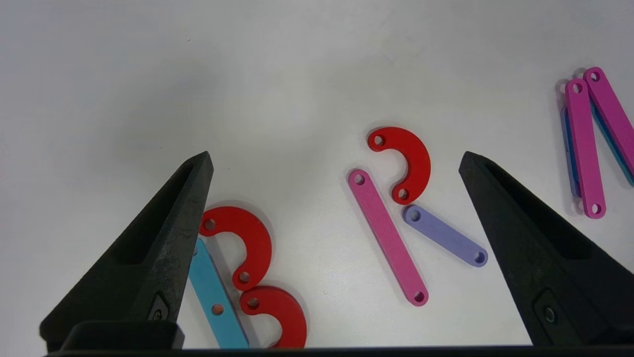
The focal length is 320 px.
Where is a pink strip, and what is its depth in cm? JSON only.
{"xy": [362, 186], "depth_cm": 27.1}
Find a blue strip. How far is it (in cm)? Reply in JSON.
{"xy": [203, 273], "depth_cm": 24.8}
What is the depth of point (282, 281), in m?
0.266
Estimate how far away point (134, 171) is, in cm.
25.4
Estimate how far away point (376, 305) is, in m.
0.275
